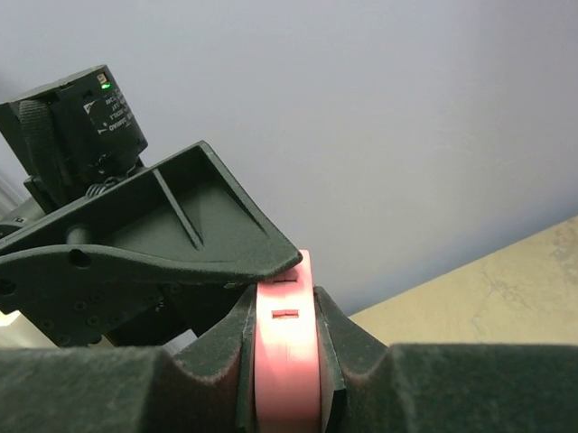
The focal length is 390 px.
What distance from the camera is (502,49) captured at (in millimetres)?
525

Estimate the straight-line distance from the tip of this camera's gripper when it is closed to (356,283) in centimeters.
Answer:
57.2

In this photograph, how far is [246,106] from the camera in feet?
1.814

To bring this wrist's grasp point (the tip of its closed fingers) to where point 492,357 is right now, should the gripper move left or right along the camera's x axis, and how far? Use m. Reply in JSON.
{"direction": "right", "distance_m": 0.019}

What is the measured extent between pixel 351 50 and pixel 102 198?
0.453 meters

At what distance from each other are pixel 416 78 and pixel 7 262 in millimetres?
529

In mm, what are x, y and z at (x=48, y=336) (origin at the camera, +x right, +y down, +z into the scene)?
(-105, 52, 169)

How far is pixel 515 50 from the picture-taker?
525 millimetres

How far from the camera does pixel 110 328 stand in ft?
0.594

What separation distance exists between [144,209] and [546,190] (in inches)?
26.05

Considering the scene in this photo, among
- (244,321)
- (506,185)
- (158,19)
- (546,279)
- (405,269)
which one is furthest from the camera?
(405,269)

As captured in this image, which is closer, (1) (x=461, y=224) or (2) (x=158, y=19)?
(2) (x=158, y=19)

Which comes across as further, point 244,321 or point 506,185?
point 506,185

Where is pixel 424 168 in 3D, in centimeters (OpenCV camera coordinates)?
(20.9, -7.4, 60.1)

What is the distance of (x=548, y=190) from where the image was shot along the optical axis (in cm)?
62.2

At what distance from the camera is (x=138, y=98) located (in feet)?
1.782

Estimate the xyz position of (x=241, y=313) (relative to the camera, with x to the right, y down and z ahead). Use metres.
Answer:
(-0.013, 0.027, 0.107)

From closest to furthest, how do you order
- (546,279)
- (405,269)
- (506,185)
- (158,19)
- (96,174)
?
(96,174), (158,19), (546,279), (506,185), (405,269)

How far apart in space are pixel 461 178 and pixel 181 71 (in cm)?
44.2

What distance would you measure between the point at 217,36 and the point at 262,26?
0.060 meters

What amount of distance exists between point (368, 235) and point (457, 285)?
0.162m

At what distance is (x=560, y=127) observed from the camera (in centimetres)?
57.6

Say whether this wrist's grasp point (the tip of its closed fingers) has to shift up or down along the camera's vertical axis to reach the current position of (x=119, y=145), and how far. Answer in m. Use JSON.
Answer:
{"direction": "up", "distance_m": 0.069}

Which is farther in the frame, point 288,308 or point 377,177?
point 377,177

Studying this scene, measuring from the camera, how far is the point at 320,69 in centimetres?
53.2

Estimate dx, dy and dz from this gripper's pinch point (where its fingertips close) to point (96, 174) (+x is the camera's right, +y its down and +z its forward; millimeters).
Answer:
(-110, -52, 78)

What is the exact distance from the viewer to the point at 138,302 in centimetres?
18.2
